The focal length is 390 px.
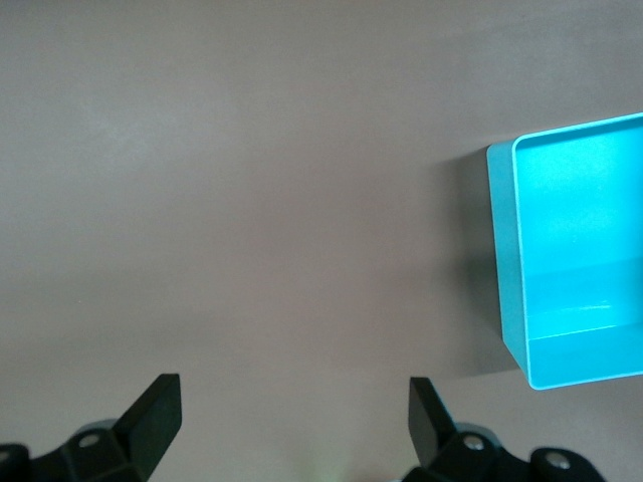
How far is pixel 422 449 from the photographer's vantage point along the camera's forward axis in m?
0.126

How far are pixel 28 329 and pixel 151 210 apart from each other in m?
0.283

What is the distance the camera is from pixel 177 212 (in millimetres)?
547

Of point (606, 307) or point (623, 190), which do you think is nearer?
point (623, 190)

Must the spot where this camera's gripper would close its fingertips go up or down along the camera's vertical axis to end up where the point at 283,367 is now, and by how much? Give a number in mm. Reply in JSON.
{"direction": "down", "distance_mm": 134}

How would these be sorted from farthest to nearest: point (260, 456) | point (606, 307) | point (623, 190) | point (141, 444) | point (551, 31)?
point (260, 456)
point (606, 307)
point (623, 190)
point (551, 31)
point (141, 444)

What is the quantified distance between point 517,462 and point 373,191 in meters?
0.452

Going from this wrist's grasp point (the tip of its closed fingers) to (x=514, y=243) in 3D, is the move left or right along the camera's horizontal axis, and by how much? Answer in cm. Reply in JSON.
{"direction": "right", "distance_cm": 24.3}

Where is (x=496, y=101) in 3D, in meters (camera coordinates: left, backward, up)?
(-0.226, -0.505, 0.184)

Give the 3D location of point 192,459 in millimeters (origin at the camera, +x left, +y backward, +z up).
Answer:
(222, -649, -366)

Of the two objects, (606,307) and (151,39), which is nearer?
(151,39)

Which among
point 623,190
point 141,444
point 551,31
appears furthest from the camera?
point 623,190

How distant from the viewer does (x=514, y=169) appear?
433mm

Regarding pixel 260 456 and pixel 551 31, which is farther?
pixel 260 456

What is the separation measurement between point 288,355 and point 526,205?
410mm

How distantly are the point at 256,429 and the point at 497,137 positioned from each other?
1.885 ft

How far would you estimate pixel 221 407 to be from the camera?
0.623 m

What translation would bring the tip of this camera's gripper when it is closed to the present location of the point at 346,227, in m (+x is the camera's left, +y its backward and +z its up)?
(-0.042, -0.385, 0.081)

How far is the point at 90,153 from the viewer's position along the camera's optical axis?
529mm

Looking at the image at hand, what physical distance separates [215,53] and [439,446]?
1.699ft

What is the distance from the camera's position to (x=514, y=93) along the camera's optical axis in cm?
50.2

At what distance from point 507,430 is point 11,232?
0.819 meters

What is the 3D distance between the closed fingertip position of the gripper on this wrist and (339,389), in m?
0.481

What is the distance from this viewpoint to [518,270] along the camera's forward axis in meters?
0.475

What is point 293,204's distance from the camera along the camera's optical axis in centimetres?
54.2

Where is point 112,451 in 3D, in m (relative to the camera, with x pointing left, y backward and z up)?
(0.057, -0.103, -0.056)

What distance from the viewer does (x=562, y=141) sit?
515mm
